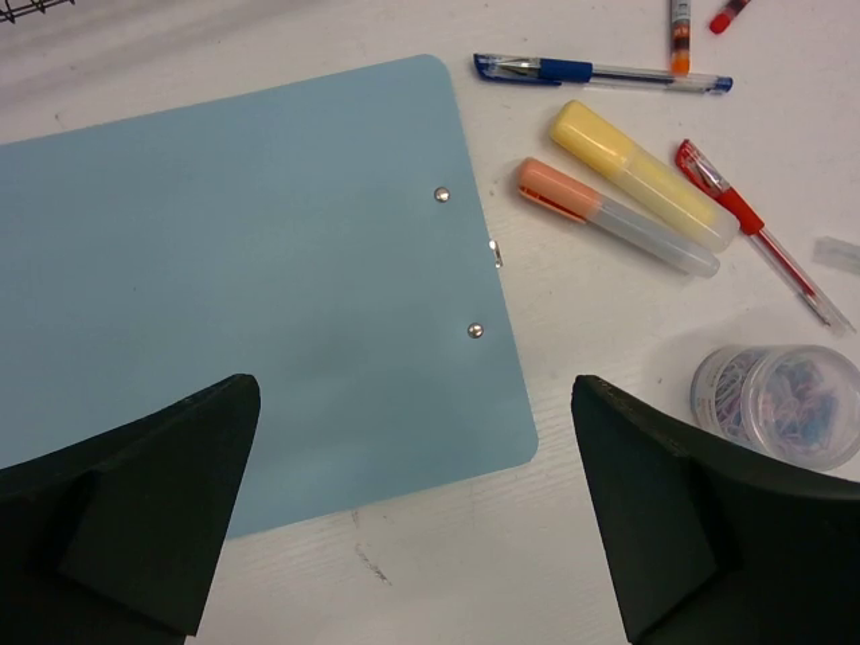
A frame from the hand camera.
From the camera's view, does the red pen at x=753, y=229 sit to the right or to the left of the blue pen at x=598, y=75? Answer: right
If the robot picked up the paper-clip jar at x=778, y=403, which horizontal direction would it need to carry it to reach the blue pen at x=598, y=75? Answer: left
